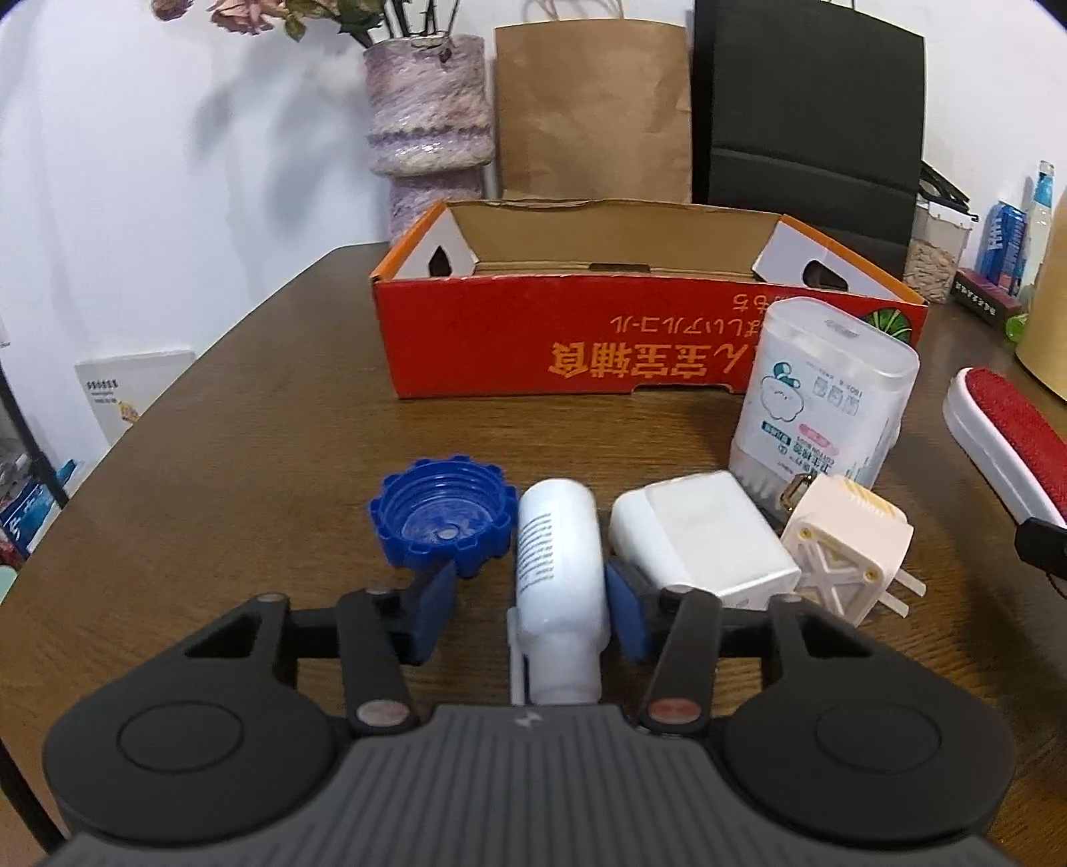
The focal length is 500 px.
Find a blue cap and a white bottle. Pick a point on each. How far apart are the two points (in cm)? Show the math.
Blue cap: pixel (439, 510), depth: about 18.4 cm
White bottle: pixel (561, 600), depth: about 12.8 cm
Offset across the image: about 4.6 cm
Depth offset = 18.4 - 12.8 = 5.6 cm
Distance = sqrt(offset across the image^2 + depth offset^2) = sqrt(4.6^2 + 5.6^2) = 7.2 cm
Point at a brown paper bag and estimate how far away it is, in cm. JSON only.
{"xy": [594, 113], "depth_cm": 42.4}
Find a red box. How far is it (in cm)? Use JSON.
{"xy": [494, 296], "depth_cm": 22.9}
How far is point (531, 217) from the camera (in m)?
0.41
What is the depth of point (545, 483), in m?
0.16
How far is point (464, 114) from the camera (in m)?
0.40
